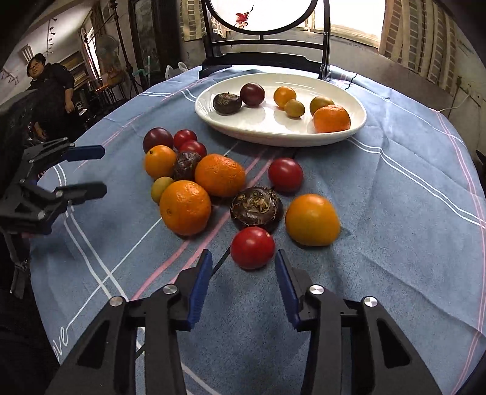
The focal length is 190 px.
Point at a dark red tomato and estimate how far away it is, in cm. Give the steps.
Pixel: (252, 249)
Edges: (236, 263), (267, 232)
Size in the image = √((267 − 236)² + (263 − 232)²) = 44 px
Actual size ≈ 2.9 cm
Distance from the camera = focal length × actual size ÷ size in the image = 190 × 2.9 ÷ 44 = 12.5 cm
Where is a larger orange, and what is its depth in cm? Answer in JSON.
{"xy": [184, 204], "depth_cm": 12.8}
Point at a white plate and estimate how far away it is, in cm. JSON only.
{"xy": [267, 125], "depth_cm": 23.0}
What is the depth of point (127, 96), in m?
2.128
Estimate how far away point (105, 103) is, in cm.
244.3
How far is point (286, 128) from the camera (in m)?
0.224
